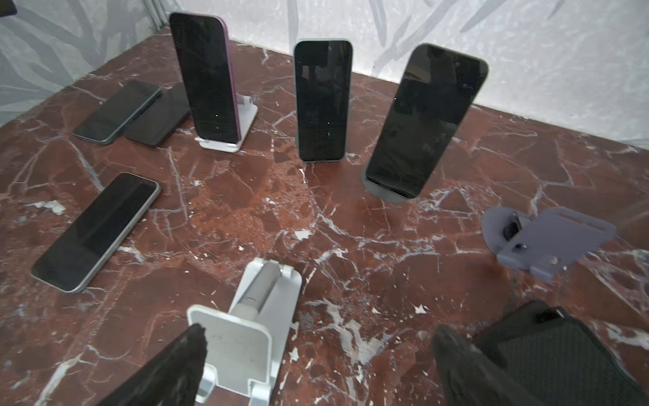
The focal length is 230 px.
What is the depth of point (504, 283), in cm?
26.9
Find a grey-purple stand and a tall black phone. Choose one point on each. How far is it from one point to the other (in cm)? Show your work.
Grey-purple stand: pixel (551, 241), depth: about 23.8 cm
Tall black phone: pixel (445, 76), depth: about 21.8 cm
Difference across the image: about 19.4 cm
Depth difference = 23.8 - 21.8 = 2.0 cm
Distance = sqrt(difference across the image^2 + depth difference^2) = sqrt(19.4^2 + 2.0^2) = 19.5 cm
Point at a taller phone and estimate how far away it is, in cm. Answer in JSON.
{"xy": [199, 32], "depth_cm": 27.1}
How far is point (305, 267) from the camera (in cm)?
27.4
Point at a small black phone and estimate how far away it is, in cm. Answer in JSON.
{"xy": [77, 254], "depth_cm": 27.0}
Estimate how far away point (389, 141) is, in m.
0.27
